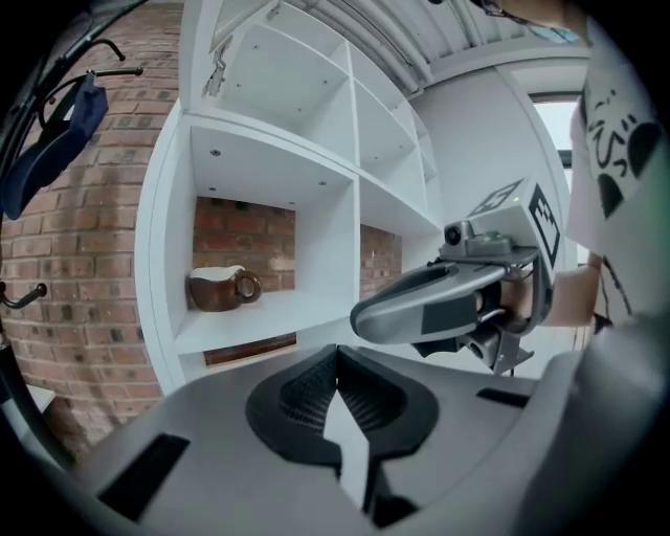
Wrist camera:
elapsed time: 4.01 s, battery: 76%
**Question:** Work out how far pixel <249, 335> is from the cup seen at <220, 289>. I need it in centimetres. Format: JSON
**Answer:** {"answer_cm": 9.6}

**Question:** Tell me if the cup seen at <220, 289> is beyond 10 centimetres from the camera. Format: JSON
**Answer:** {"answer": true}

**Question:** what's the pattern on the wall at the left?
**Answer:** rows of reddish bricks

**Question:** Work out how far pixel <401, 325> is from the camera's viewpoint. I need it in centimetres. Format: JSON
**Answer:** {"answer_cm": 8.5}

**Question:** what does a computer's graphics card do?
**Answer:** it handles the work of drawing images and video for the screen.

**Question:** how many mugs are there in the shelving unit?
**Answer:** there's just one mug.

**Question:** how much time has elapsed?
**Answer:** 4.01 s

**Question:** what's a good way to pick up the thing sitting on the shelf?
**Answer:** grip it gently by the handle

